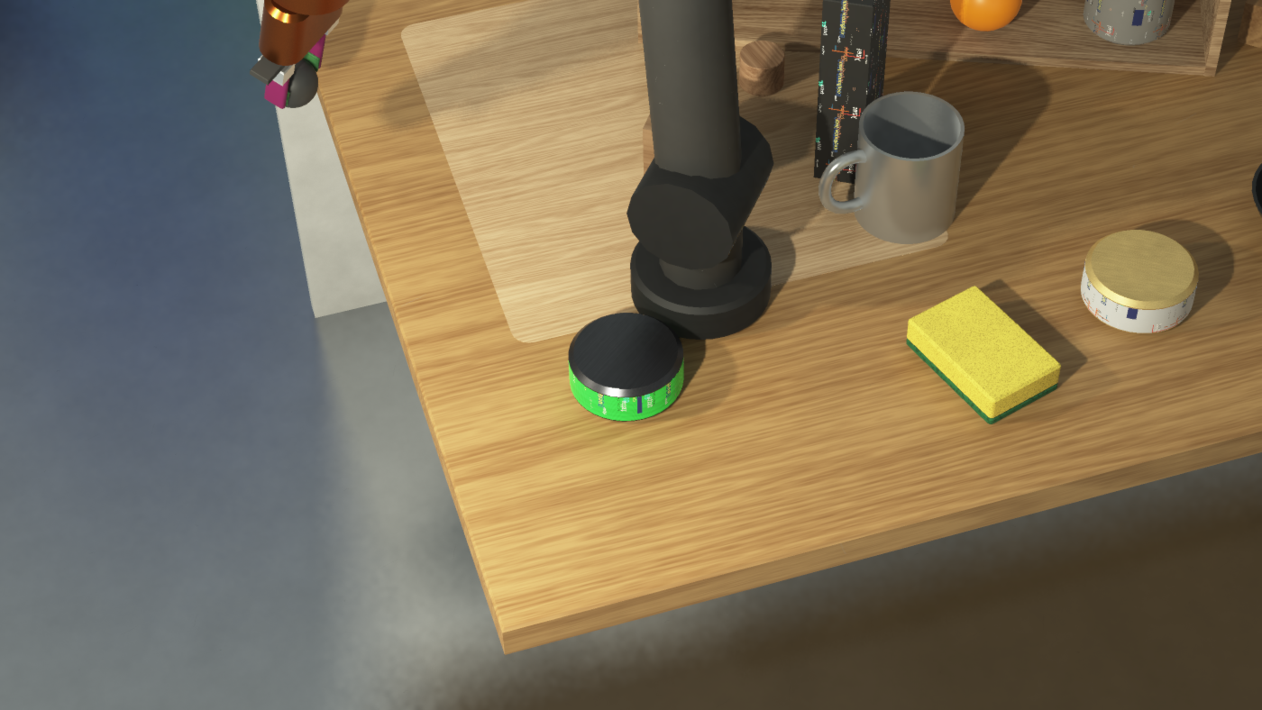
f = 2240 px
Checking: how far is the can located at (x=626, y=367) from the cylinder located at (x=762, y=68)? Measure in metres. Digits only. 0.36
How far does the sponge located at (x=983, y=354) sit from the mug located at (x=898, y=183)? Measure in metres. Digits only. 0.16
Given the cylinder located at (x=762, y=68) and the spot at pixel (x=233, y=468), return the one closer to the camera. cylinder located at (x=762, y=68)
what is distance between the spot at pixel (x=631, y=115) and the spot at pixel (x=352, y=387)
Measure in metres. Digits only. 0.76
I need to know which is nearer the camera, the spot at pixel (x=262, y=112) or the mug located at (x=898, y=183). mug located at (x=898, y=183)
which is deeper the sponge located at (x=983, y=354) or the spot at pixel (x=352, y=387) spot at pixel (x=352, y=387)
